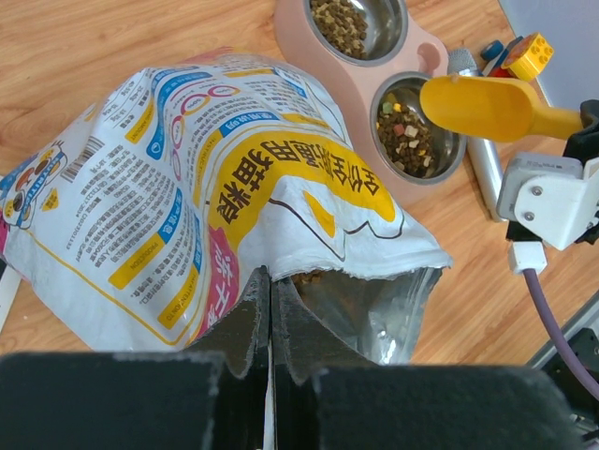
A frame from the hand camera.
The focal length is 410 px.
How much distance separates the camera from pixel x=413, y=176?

18.4 inches

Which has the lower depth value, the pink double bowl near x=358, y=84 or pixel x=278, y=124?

pixel x=278, y=124

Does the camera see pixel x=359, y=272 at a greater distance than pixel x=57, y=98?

no

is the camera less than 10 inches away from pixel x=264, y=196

yes

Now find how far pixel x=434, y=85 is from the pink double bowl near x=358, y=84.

3.1 inches

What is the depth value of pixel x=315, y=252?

6.4 inches

